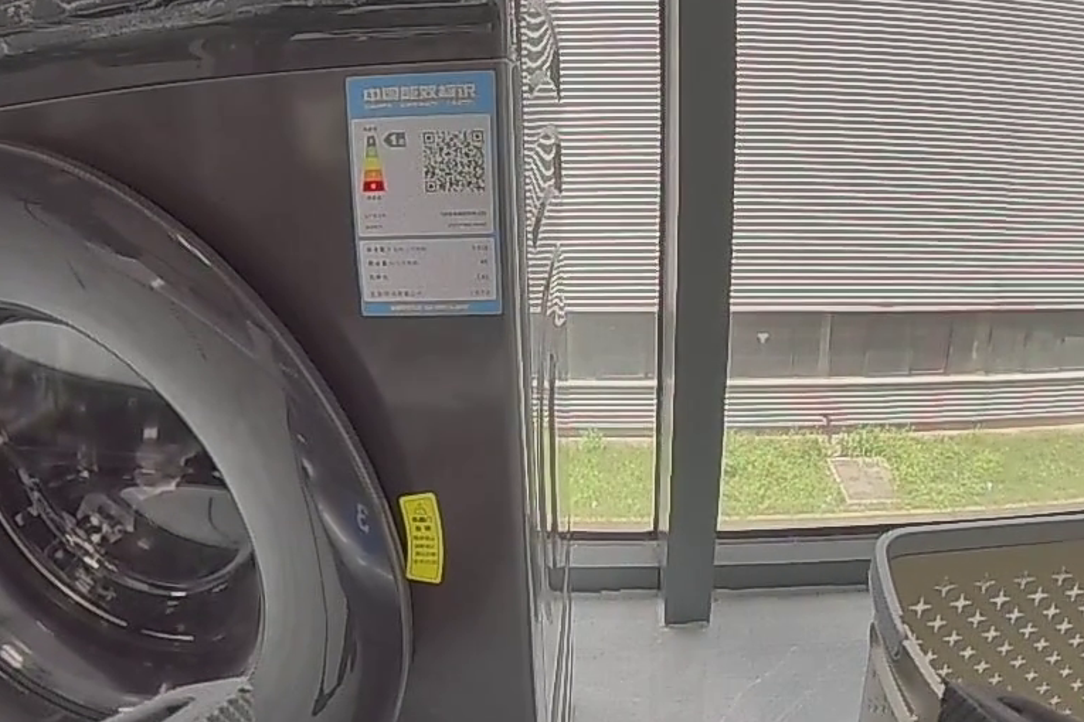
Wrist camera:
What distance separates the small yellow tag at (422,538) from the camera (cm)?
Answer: It's 36.7cm away.
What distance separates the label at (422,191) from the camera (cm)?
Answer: It's 31.8cm away.
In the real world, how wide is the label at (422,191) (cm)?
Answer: Around 6.5cm across.
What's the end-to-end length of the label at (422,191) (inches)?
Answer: I'd say 4.3in.
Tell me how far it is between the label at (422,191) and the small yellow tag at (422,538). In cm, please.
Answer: Approximately 17.7cm.
